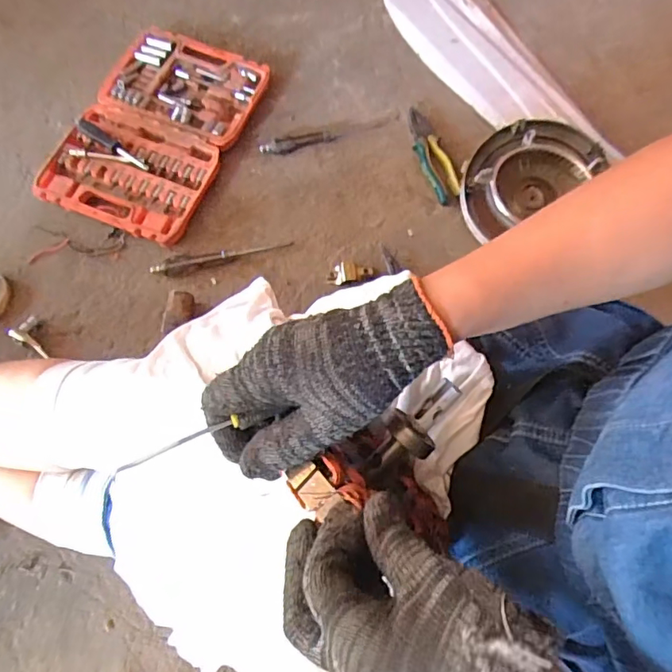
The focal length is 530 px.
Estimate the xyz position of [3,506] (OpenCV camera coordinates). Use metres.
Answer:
(-0.343, 0.176, 0.548)

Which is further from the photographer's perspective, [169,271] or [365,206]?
[365,206]

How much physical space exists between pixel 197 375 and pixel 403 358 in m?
0.216

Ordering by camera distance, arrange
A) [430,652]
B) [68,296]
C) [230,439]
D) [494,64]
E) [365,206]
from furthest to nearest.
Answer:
[494,64] > [365,206] > [68,296] > [230,439] > [430,652]

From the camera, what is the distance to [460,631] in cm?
22.7

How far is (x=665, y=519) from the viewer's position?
19.1 centimetres

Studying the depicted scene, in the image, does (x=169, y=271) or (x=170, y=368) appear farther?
(x=169, y=271)

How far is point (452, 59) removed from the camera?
3.132 feet

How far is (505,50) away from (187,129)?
59.7 cm

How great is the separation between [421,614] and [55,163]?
84.1cm

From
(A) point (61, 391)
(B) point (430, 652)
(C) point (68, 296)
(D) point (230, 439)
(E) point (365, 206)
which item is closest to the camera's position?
(B) point (430, 652)

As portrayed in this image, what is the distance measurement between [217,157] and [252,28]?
0.281 m

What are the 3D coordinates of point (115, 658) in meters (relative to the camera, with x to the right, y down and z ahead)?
(-0.258, 0.377, 0.620)

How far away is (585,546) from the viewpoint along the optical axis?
25.7 cm

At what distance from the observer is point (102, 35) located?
912 millimetres

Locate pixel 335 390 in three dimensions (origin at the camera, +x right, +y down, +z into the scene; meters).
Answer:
(0.000, 0.029, 0.287)

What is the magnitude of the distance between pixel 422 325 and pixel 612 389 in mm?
123

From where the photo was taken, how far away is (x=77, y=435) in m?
0.498

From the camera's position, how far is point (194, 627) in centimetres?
41.3

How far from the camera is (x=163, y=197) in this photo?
813 mm

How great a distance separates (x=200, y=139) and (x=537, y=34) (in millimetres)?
667

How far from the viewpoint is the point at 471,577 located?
24.5cm

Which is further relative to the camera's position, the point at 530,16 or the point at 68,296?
the point at 530,16
